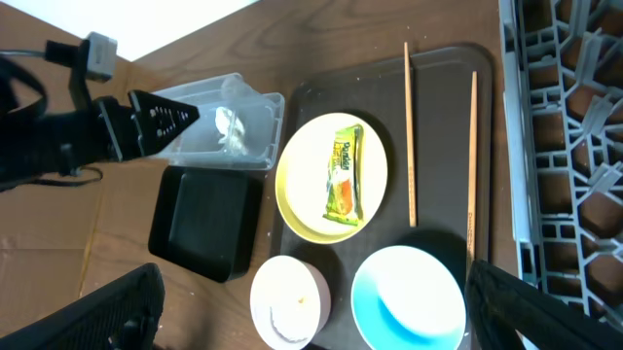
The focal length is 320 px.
What forward advance puts the fingertips level with the bowl located at (304,160), in cm? Digits only.
38.8

